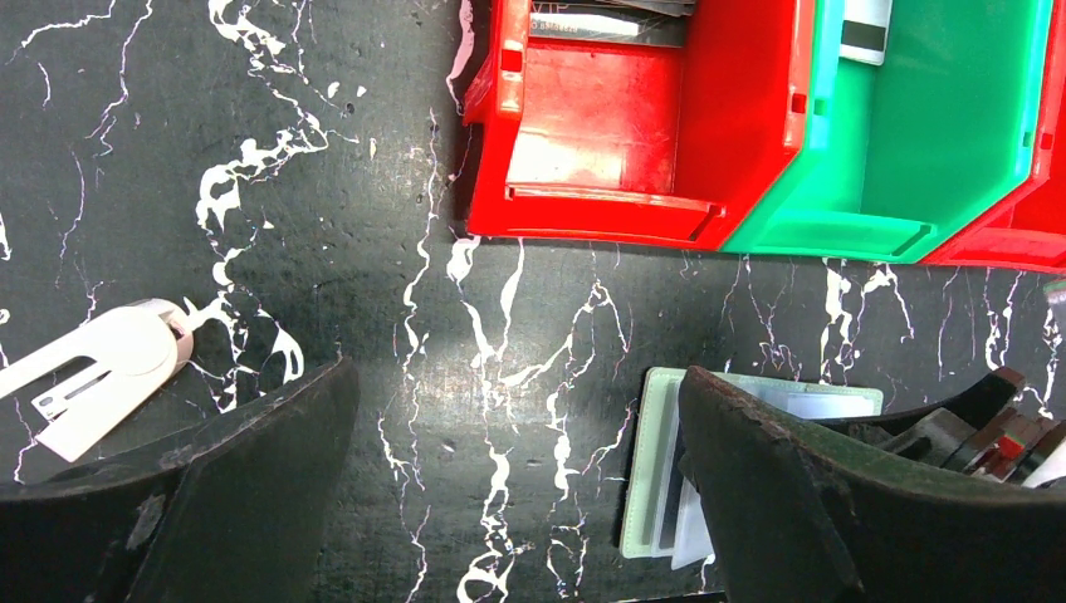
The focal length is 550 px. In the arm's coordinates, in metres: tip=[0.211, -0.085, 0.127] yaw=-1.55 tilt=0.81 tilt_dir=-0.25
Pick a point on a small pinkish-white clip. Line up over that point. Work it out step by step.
Small pinkish-white clip: pixel (135, 342)
Where the gripper would land: (453, 320)
Gap right in the image ≈ -0.124 m
Gap up in the image ≈ 0.000 m
Image right, in the arm's axes = (cos(yaw), sin(yaw)) = (cos(-1.55), sin(-1.55)) = (0.021, -1.000)
Image up, in the arm's axes = (-sin(yaw), cos(yaw)) = (1.000, 0.021)
Move = gap right × image right + gap up × image up = -0.124 × (0.021, -1.000) + 0.000 × (1.000, 0.021) = (-0.003, 0.124) m
Goal = tip + move = (0.211, -0.085) + (-0.003, 0.124) = (0.208, 0.039) m
Distance to move = √((-0.003)² + 0.124²) = 0.124 m
Already lined up (within 0.02 m)? 0.124 ≥ 0.02, so no
